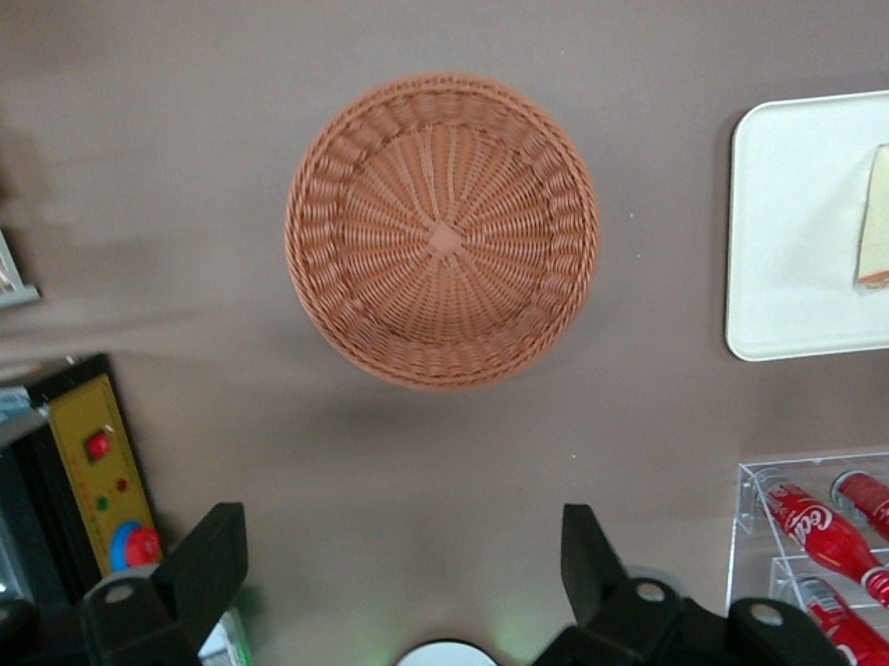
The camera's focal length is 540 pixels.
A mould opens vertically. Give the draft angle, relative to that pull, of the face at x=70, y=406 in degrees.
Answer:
0
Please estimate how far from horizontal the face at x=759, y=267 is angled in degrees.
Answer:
0
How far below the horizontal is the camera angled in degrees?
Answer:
76
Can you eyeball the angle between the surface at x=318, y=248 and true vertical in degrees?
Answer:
33
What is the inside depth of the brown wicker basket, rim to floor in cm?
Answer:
4.5
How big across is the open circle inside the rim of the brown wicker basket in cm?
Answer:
27.3
